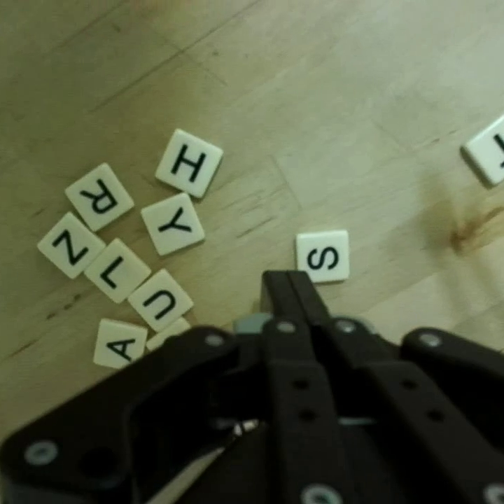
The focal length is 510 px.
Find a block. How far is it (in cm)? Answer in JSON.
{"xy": [190, 159], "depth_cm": 18.1}
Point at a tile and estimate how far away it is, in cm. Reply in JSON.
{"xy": [97, 194], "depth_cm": 18.4}
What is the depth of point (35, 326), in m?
0.203
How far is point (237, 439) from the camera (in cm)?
9.3
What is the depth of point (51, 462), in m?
0.084
